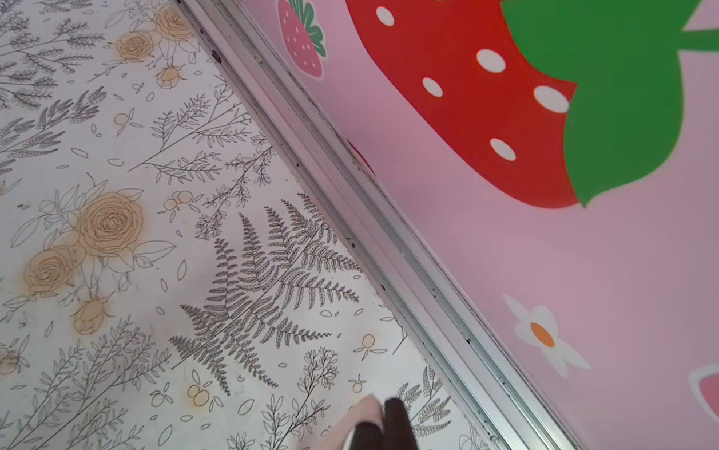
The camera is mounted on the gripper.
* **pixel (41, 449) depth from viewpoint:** 9.1 inches
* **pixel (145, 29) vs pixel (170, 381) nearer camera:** pixel (170, 381)
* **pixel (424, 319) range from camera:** 11.3 inches
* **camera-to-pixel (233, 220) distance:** 11.1 inches
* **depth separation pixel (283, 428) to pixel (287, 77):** 4.9 inches
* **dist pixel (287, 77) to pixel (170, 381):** 10.1 inches
